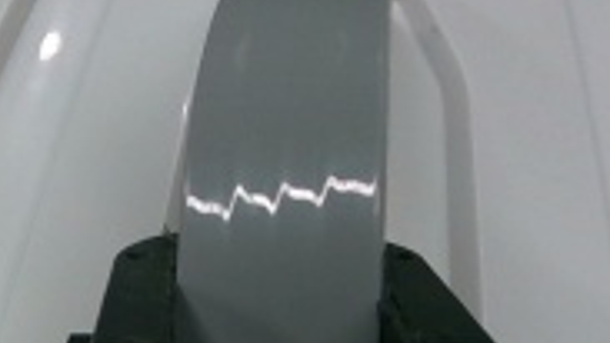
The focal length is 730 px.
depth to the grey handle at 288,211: 10 cm.
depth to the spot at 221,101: 12 cm.
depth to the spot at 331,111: 11 cm.
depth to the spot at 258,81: 12 cm.
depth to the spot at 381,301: 9 cm.
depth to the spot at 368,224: 10 cm.
